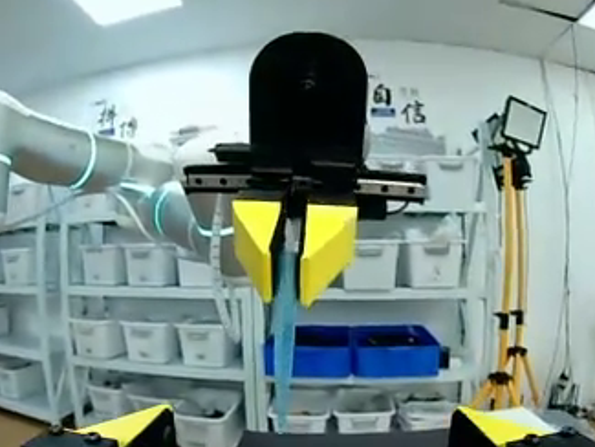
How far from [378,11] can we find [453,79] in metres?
0.699

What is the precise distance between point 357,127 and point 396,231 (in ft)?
6.511

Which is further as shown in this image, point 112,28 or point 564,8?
point 112,28

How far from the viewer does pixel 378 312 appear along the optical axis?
228.2 centimetres

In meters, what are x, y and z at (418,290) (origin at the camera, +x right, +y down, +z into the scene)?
(0.563, 0.303, 1.720)

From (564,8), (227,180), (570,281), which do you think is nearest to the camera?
(227,180)

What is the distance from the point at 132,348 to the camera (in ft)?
6.255

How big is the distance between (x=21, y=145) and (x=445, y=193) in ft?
5.827

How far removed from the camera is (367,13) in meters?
2.186

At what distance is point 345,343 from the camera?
78.03 inches

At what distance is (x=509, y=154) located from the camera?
63.59 inches

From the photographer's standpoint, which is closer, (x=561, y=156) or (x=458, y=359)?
(x=458, y=359)

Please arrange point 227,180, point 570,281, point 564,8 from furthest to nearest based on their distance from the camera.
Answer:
point 570,281, point 564,8, point 227,180

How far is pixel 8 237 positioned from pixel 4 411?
1.356 metres

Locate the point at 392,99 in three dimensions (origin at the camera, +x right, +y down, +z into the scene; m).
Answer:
(0.615, -0.832, 2.422)

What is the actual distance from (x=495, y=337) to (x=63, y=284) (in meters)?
2.414

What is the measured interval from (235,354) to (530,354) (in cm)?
189.8

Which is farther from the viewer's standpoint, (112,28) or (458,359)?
(112,28)

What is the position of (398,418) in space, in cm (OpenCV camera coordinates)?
(53.6, 102.8, 181.8)

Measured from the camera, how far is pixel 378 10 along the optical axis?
2143 millimetres

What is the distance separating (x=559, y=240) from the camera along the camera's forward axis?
2200mm

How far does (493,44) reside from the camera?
231.5cm

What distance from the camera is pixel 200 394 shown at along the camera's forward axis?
1.989 m
